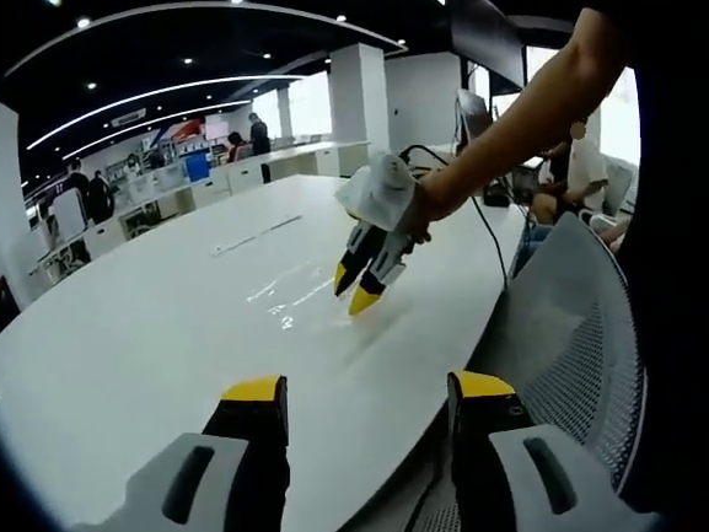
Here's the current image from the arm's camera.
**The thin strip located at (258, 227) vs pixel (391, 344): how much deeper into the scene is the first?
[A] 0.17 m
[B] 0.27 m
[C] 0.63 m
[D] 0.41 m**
[D]

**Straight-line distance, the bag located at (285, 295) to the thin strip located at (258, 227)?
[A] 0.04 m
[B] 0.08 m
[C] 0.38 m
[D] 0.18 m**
[C]

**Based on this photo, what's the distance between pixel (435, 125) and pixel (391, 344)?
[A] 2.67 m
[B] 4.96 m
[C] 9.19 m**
[B]

